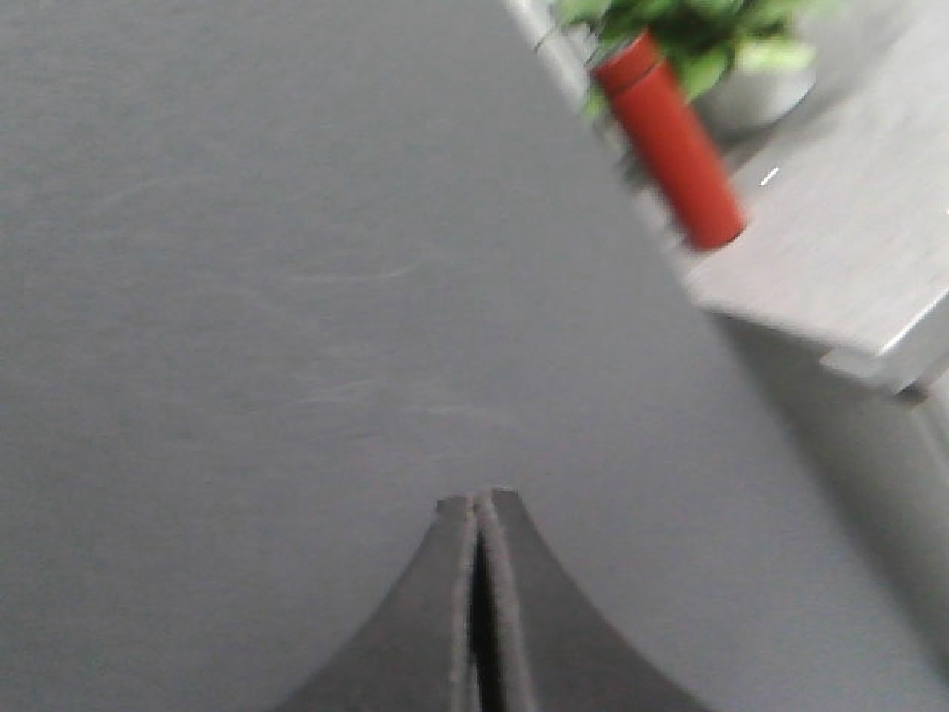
If you crop this photo a little at a time from the bottom edge, which of the red bottle @ (673,143) or the green plant gets cut off first? the red bottle
If y grows downward from the top of the photo, does the green plant have a bigger y than the red bottle @ (673,143)? no
Which image half, right or left, should the arm drop a lid in so it shares a side with the green plant? right
